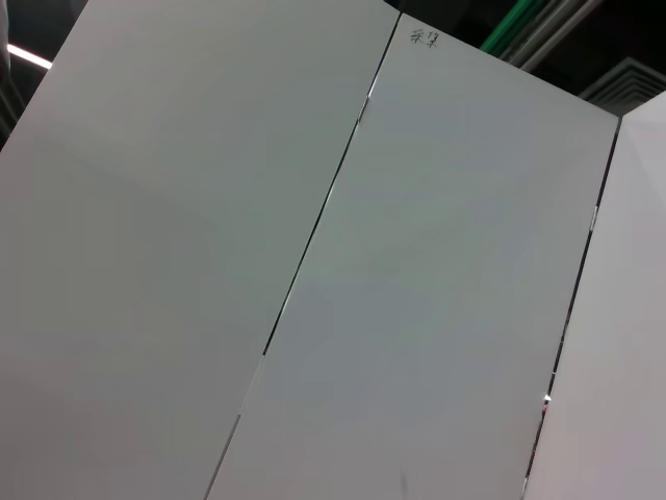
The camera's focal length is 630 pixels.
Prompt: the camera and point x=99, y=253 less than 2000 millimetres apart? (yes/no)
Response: yes

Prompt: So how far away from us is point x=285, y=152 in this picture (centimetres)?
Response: Close to 86.3 centimetres.

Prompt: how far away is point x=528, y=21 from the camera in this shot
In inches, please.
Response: I'd estimate 89.7 inches.

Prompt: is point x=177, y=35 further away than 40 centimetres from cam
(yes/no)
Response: yes

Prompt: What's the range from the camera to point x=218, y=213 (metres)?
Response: I'd say 0.828 metres.

